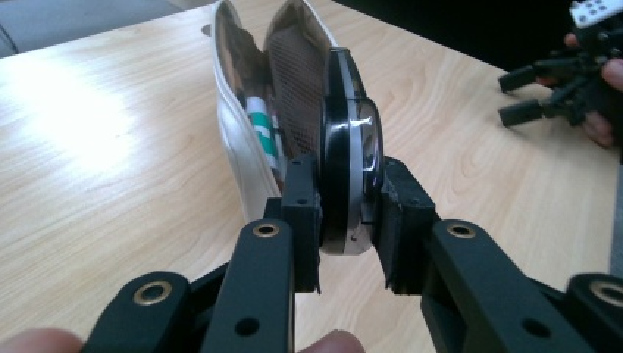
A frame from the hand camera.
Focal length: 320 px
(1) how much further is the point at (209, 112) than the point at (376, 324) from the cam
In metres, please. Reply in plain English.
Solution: Looks like 0.13 m.
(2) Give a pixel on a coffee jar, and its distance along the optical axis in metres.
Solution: I can't tell, because I don't see any coffee jar.
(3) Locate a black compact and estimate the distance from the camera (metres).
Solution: (351, 172), 0.09 m
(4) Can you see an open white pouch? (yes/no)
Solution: Yes
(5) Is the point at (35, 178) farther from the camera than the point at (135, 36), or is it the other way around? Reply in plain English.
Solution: The point at (135, 36), it's more distant.
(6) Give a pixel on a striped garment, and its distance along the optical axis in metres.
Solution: I can't answer that: there isn't a striped garment in the photo.
